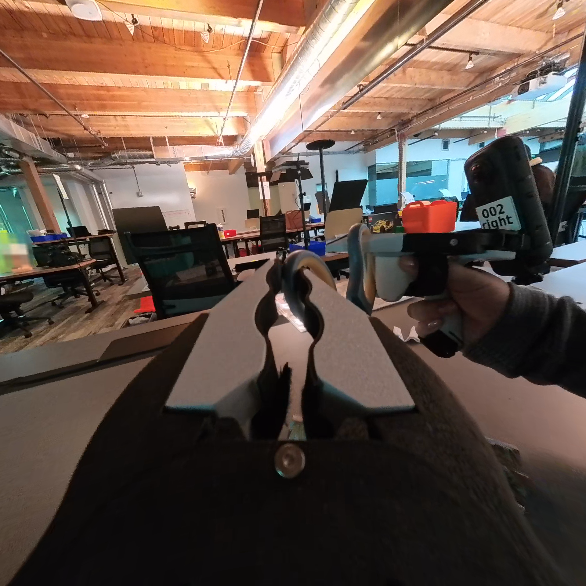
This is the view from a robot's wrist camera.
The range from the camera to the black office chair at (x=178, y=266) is 124 cm.
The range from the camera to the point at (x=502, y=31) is 392 cm.
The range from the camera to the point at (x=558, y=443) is 21 cm.
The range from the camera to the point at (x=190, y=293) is 134 cm.
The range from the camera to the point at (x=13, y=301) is 286 cm.
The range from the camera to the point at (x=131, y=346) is 47 cm.
